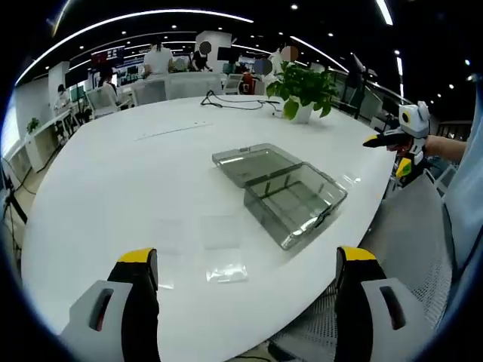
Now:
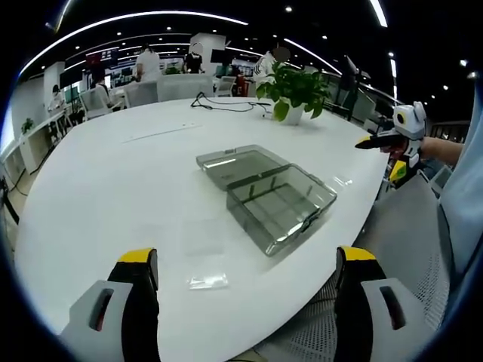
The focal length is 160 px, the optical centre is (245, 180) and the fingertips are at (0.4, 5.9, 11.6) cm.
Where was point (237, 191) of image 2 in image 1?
[255, 187]
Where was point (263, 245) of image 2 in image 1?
[280, 239]
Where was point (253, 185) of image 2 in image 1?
[268, 182]
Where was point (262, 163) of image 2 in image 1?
[275, 161]
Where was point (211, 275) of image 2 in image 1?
[229, 269]
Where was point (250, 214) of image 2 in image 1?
[268, 209]
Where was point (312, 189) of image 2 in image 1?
[324, 187]
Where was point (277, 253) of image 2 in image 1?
[293, 247]
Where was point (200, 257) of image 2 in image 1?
[217, 252]
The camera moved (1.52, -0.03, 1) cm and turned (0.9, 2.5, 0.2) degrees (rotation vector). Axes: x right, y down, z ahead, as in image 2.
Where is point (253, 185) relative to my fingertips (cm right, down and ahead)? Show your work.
Match in image 1: (268, 182)
Lens distortion: small
With the camera's turn undone = (268, 182) rotated by (-0.9, -2.5, -0.2) degrees = (261, 184)
Shift in x = 261 - 253 = 8 px, too small to triangulate
Estimated depth ≈ 27.0 cm
Right of the camera = (x - centre x) · depth / focal length = (253 - 245) · 27.0 / 160 = 1.4 cm
Down from the camera = (y - centre y) · depth / focal length = (185 - 180) · 27.0 / 160 = 0.8 cm
From the fingertips = (right, down, depth) - fingertips = (1.4, 0.8, 27.0) - (0.4, 5.9, 11.6) = (1.0, -5.1, 15.4) cm
Would the fingertips close on that exact spot? no
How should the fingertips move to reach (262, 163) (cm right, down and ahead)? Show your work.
Match in image 1: (275, 161)
Lens distortion: small
With the camera's turn undone = (275, 161) rotated by (-0.9, -2.5, -0.2) degrees = (268, 164)
Shift in x = 268 - 262 = 6 px, too small to triangulate
Estimated depth ≈ 33.3 cm
Right of the camera = (x - centre x) · depth / focal length = (262 - 245) · 33.3 / 160 = 3.5 cm
Down from the camera = (y - centre y) · depth / focal length = (163 - 180) · 33.3 / 160 = -3.5 cm
From the fingertips = (right, down, depth) - fingertips = (3.5, -3.5, 33.3) - (0.4, 5.9, 11.6) = (3.1, -9.4, 21.7) cm
Would the fingertips close on that exact spot? no
